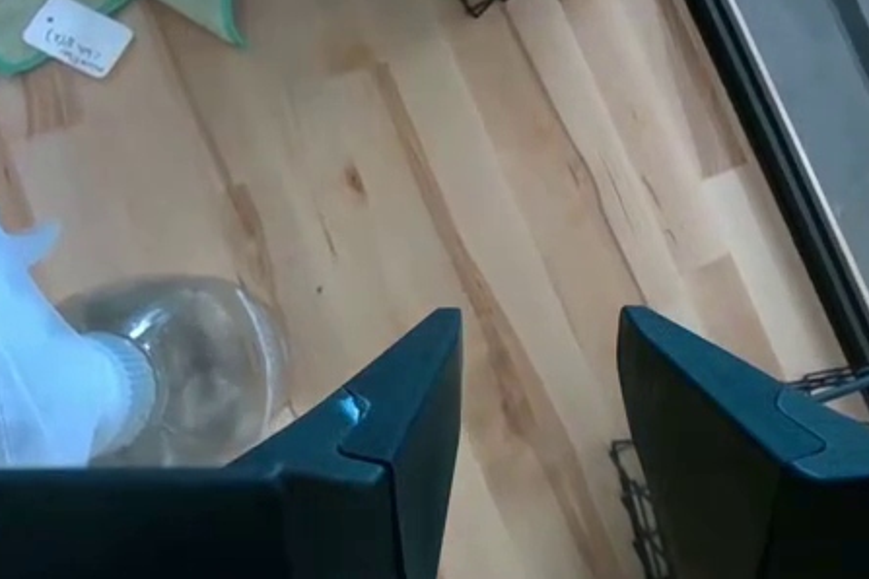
- Vertical end effector aim correction toward the bottle located at (35, 354) (wrist cam): down
